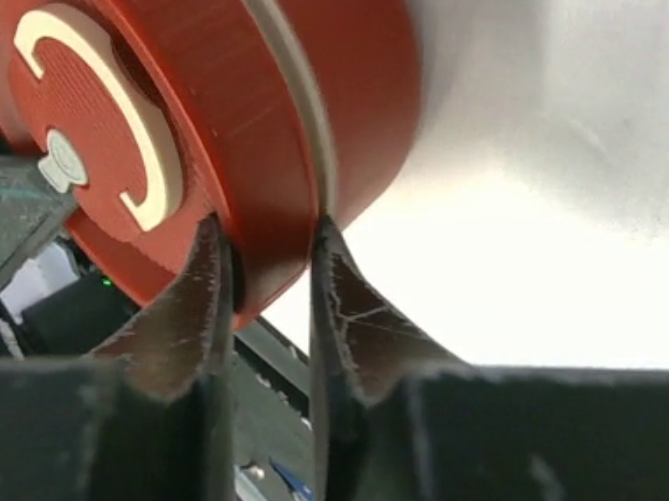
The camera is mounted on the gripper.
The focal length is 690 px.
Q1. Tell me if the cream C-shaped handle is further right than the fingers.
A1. no

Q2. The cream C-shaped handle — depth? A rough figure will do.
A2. approximately 14 cm

